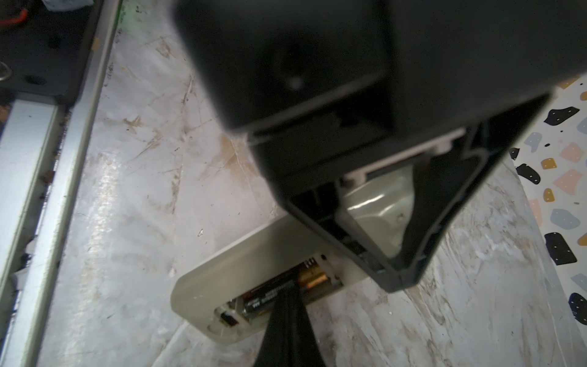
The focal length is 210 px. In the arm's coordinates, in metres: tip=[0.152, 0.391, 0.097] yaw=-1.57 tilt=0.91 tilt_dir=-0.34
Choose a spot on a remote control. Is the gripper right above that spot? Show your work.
Remote control: at (222, 270)
Spot straight below the gripper: (245, 285)
Gap right in the image ~ -0.029 m
Gap up in the image ~ 0.012 m
Image right, in the arm's axes = (cos(yaw), sin(yaw)) = (cos(-1.57), sin(-1.57)) = (0.001, -1.000)
Image up, in the arm's axes = (-sin(yaw), cos(yaw)) = (1.000, 0.001)
Move = gap right * image right + gap up * image up = -0.029 * (0.001, -1.000) + 0.012 * (1.000, 0.001) = (0.012, 0.029) m
New position = tip + move = (0.152, 0.391) + (0.012, 0.029) = (0.164, 0.420) m
Length of the move = sqrt(0.012**2 + 0.029**2) = 0.031 m
Lined up (within 0.02 m)? 0.031 >= 0.02, so no
